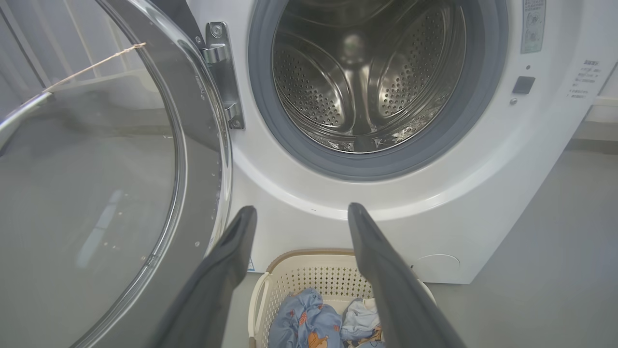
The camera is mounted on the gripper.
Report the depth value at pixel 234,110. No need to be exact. 0.34 metres
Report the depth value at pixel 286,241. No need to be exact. 0.49 metres
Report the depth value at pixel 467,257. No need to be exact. 0.47 metres
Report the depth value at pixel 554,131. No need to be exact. 0.31 metres
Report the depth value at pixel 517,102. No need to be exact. 0.31 metres
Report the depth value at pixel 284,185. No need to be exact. 0.42 metres
